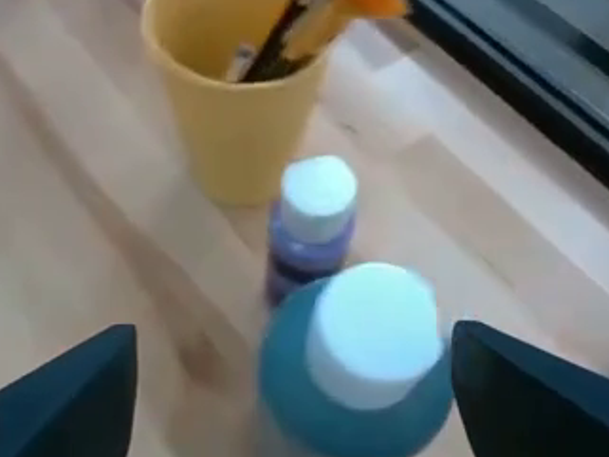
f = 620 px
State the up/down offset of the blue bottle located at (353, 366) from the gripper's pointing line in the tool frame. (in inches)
down 0.4
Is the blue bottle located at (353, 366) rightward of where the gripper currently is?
yes
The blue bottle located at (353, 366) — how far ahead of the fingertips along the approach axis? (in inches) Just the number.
0.5
